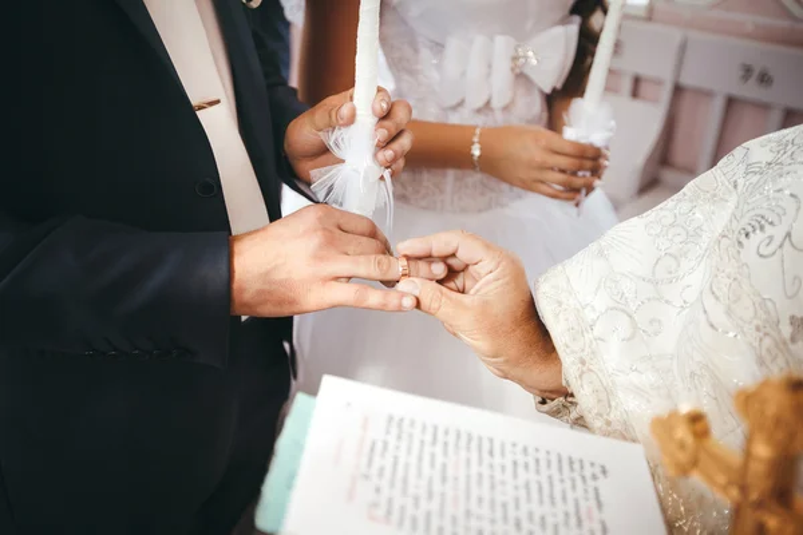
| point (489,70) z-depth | 106.9 centimetres. |
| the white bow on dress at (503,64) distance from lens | 105.3 centimetres. |
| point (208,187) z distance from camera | 98.2 centimetres. |
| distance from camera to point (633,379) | 83.2 centimetres. |
